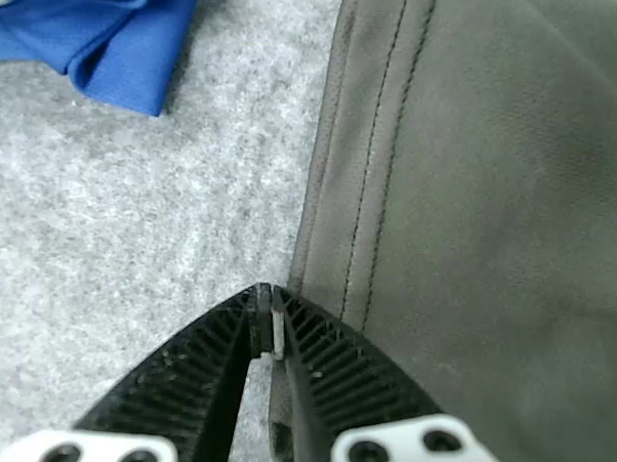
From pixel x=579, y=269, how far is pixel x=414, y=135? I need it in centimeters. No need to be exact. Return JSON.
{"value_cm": 6}
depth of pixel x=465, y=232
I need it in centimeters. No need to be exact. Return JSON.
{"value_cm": 12}
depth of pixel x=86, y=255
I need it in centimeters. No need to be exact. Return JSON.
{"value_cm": 13}
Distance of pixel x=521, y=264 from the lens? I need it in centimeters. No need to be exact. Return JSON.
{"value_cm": 13}
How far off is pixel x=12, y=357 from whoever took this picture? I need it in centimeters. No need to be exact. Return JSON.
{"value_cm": 13}
